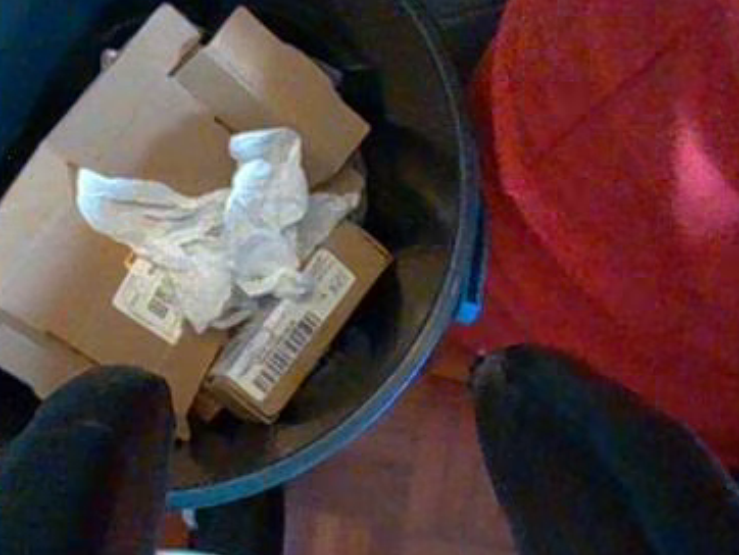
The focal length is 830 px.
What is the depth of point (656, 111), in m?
0.262
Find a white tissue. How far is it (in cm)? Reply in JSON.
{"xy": [231, 245], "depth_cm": 48.1}
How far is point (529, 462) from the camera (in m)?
0.088
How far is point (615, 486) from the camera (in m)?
0.070
